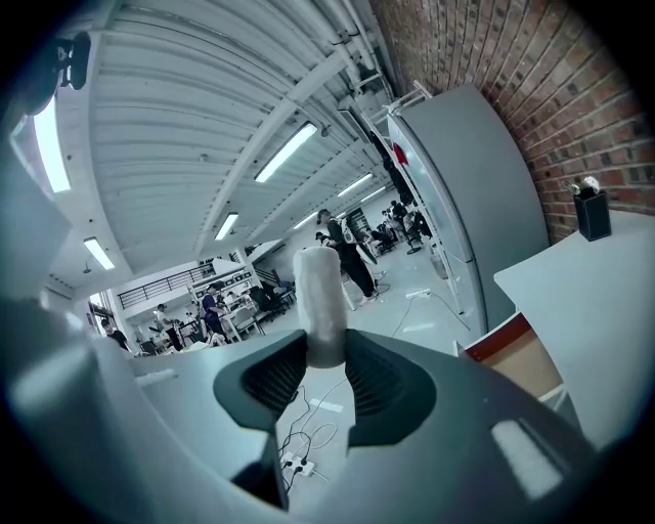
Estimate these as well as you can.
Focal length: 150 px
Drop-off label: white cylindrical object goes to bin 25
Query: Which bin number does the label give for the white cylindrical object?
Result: The label gives bin 25 for the white cylindrical object.
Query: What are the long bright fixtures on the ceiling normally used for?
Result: Lighting the room
Query: Tell me the distance from the viewpoint to the small white cylinder at (320, 302).
Result: about 0.10 metres
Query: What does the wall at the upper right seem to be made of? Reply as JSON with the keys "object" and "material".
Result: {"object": "wall", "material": "brick"}
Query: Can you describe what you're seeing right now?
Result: I see a fisheye view of a large indoor workspace with people in the background, a white cylindrical object between two dark gripper fingers, and a white table to the right.
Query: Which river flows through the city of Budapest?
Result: The Danube flows through Budapest.
